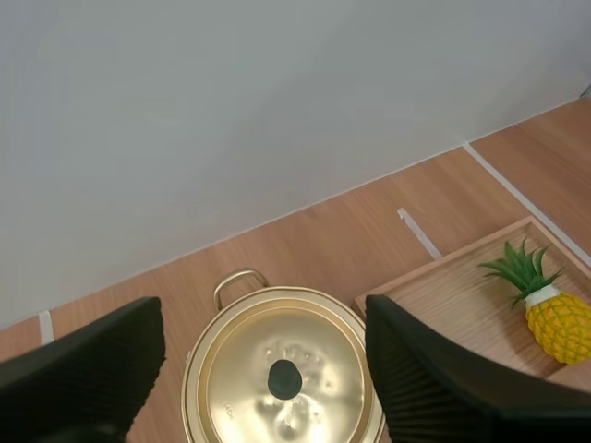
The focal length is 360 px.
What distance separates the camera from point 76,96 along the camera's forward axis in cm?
23.8

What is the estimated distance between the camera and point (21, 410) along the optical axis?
2.38 inches

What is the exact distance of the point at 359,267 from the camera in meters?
0.439

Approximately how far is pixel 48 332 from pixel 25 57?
31.3 centimetres

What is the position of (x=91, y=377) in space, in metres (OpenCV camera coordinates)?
(-0.047, 0.035, 0.079)

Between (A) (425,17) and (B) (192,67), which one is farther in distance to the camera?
(A) (425,17)

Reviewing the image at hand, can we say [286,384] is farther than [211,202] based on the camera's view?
No

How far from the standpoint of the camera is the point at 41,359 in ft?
0.231

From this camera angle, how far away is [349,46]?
0.308 meters

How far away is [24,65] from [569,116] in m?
0.722

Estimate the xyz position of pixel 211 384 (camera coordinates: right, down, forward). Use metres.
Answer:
(-0.076, 0.139, 0.301)

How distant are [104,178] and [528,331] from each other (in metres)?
0.447

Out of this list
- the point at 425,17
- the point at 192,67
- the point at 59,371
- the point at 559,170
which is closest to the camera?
the point at 59,371

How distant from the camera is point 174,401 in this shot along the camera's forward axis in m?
0.356

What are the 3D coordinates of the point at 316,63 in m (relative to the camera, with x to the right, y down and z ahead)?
(0.012, -0.135, 0.306)

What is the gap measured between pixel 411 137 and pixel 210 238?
11.43 inches

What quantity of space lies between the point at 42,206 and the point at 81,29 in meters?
0.157

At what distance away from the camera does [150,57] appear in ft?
0.786

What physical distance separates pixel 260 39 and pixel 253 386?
0.273 meters

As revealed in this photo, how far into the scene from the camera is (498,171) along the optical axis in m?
0.524

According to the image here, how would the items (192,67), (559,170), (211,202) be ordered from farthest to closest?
(559,170), (211,202), (192,67)

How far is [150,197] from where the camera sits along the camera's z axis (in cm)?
34.4
